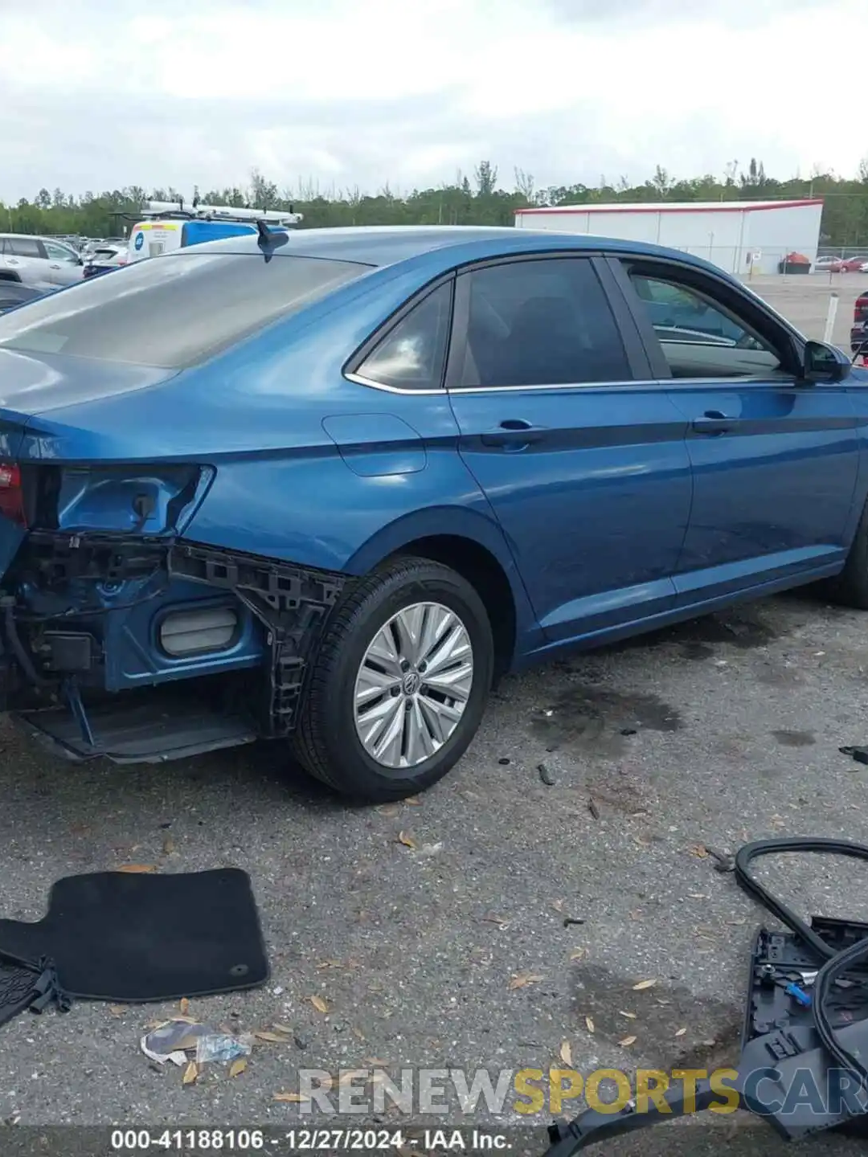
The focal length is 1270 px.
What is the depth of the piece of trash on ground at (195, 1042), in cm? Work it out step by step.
Endpoints: (139, 1041), (251, 1042)
True span ≈ 25.2 cm
Apparent span = √((251 - 139)² + (1042 - 1041)²) = 112 px
Depth = focal length × true span / apparent span = 1270 × 25.2 / 112 = 285.8 cm
